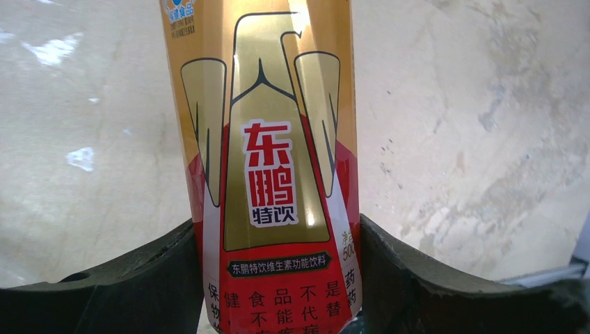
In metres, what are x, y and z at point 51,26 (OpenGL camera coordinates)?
(-0.152, 0.088, -0.182)

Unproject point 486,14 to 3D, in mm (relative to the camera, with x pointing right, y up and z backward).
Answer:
(203, 169, -321)

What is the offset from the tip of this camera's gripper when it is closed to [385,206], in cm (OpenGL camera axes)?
(10.4, -1.7, -18.8)

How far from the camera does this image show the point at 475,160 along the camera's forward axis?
37.7cm

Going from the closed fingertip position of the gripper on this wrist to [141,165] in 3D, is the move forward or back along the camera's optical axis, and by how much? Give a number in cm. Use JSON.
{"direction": "forward", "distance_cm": 7.5}

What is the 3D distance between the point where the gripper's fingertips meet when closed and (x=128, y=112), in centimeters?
14.5

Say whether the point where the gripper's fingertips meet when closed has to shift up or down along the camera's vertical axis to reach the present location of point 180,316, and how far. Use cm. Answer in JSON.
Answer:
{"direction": "down", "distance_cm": 2.3}

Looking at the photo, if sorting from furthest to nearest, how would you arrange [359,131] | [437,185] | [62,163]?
[437,185] → [359,131] → [62,163]

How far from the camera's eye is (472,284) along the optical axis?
0.063 m

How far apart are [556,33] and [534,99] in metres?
0.083

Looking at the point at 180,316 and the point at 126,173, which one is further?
the point at 126,173

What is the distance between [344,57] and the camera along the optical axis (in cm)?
9.3

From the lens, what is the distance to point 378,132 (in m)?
0.304

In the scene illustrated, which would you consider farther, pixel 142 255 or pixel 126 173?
pixel 126 173

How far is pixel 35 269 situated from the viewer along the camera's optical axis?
0.214 meters

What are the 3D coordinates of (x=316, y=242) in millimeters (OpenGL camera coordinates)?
(6, -24, -99)

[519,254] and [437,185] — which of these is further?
[519,254]

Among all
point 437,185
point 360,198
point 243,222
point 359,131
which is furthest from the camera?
point 437,185

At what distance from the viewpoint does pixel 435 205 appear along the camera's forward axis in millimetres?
369

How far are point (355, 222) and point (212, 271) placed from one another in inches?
2.06

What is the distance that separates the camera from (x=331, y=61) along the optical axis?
9.0cm

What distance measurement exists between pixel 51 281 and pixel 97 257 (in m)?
0.033

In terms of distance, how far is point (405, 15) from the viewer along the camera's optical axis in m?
0.281

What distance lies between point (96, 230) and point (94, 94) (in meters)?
0.100

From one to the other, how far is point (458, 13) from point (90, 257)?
40.4 cm

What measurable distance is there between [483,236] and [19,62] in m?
0.530

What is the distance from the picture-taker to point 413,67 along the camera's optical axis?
0.984 feet
